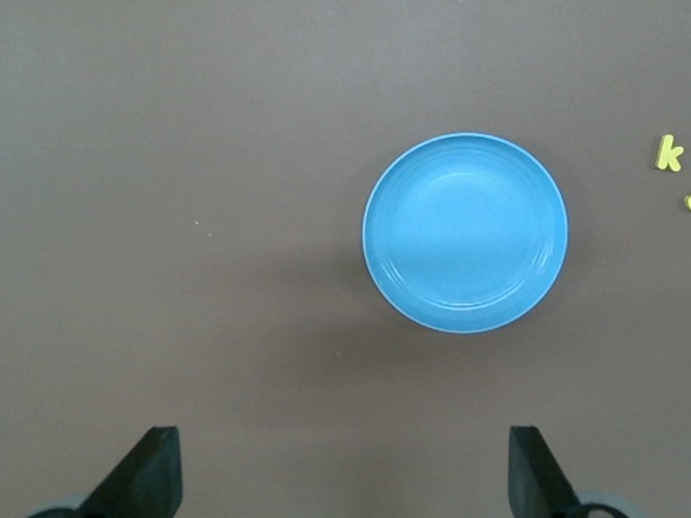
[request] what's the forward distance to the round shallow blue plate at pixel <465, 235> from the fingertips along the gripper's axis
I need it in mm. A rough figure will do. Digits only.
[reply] 395
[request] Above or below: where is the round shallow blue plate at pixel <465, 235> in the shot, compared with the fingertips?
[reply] above
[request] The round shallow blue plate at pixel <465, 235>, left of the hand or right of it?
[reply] right
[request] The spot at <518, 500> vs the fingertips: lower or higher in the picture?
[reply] lower
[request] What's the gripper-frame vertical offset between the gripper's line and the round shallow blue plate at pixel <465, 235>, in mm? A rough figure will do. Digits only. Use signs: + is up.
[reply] +20
